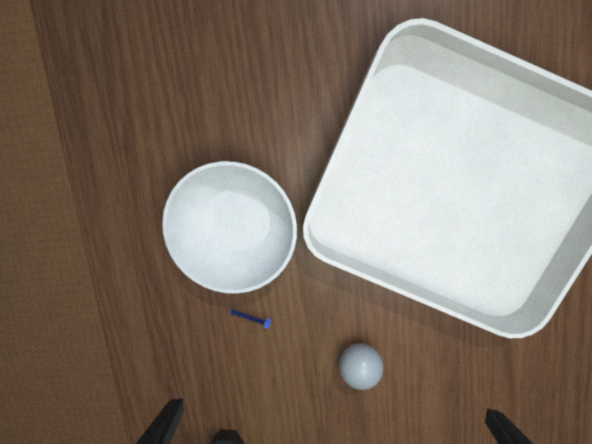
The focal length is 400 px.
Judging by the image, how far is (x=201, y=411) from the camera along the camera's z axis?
43.8 cm

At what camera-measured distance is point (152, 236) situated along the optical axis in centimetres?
39.6

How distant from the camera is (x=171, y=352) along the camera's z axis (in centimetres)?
42.4

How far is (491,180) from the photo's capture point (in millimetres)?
360

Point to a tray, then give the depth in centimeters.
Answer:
(460, 181), 36.2 centimeters

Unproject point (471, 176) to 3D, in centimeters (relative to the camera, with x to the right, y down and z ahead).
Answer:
(16.0, -4.1, 36.1)

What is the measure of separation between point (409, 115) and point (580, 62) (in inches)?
5.82

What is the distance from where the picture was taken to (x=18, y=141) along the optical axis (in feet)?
4.41

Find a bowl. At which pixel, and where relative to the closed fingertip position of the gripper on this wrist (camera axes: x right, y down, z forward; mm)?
[229, 227], offset (-75, -50, 268)

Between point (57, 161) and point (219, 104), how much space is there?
1239 millimetres

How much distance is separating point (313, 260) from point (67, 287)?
138.0 centimetres

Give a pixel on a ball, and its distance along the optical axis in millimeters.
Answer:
[361,366], 370 millimeters

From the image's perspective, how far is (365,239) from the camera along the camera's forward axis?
0.38 m

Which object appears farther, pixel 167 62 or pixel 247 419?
pixel 247 419

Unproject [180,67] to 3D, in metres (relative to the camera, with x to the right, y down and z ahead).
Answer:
(-0.104, -0.140, 0.358)

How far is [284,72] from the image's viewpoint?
0.35 m

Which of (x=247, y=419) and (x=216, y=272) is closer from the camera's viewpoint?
(x=216, y=272)

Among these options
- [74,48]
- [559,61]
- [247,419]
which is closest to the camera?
[559,61]

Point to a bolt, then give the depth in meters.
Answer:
(252,318), 0.402 meters

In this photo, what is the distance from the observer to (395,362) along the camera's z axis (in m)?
0.41

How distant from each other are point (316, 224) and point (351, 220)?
34mm
